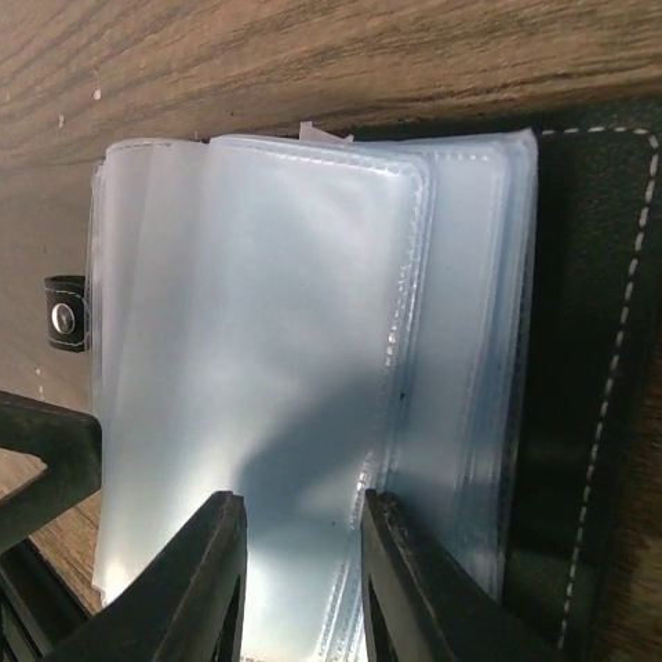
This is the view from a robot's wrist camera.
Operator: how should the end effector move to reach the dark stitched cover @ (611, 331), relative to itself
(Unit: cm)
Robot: right: 3.9 cm; up: 4.2 cm; back: 0.8 cm
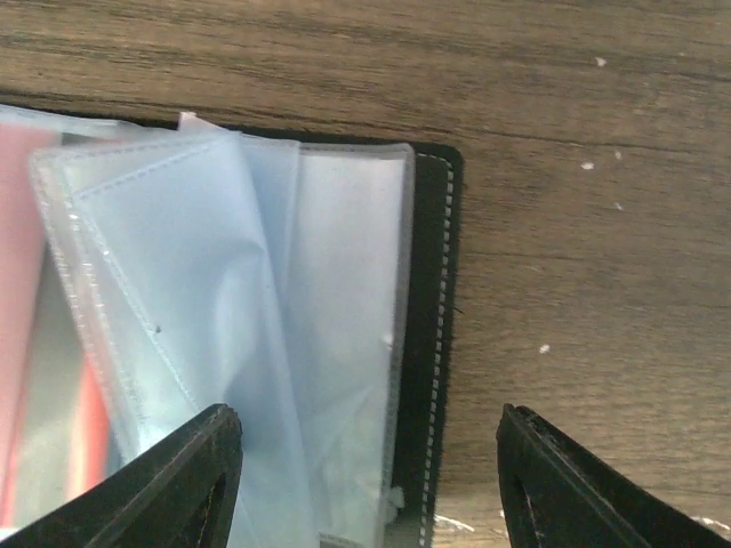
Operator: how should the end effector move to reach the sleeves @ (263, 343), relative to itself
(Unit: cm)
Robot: left: 2.5 cm; up: 1.4 cm; forward: 1.4 cm
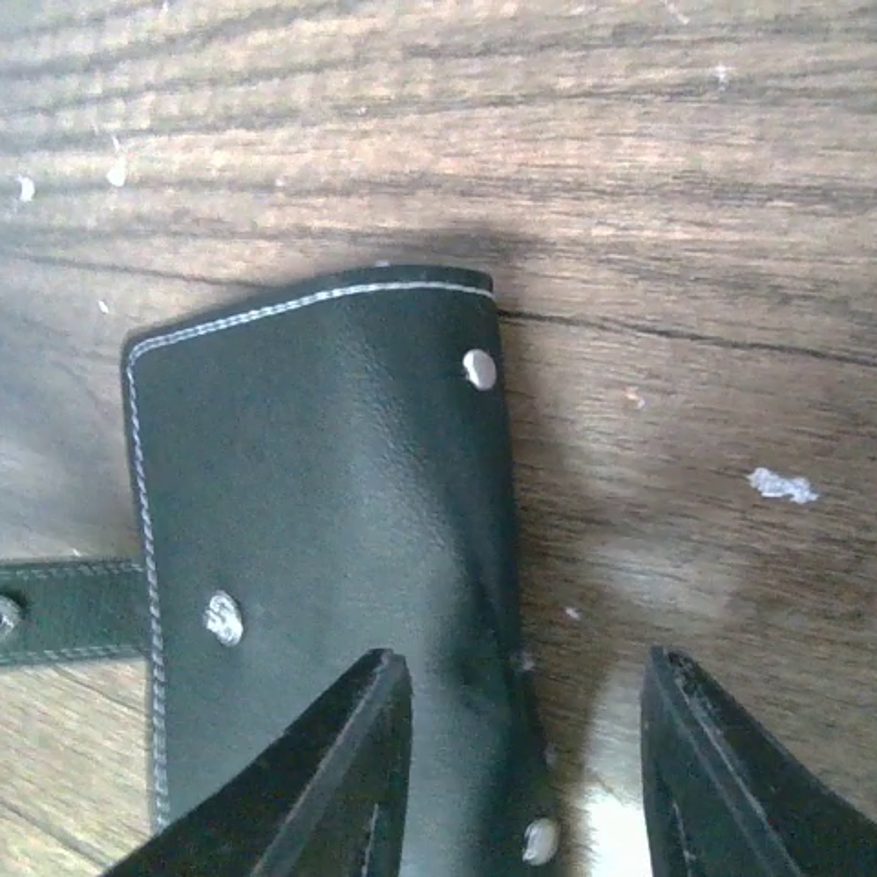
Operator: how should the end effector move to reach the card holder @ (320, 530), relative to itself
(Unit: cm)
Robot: left: 3.2 cm; up: 1.1 cm; forward: 2.3 cm
